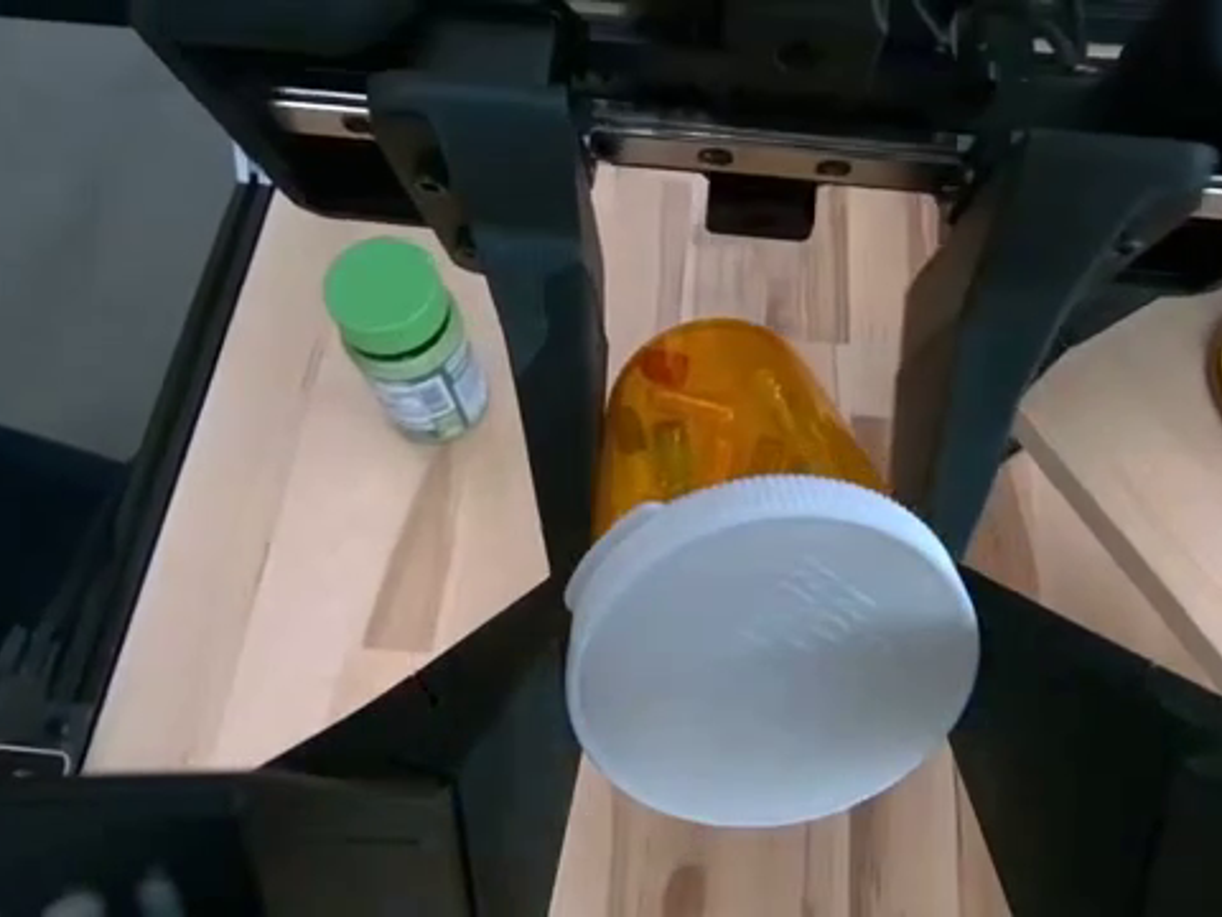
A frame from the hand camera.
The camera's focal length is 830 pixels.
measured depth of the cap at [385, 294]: 32 cm
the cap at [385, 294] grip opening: 4 cm
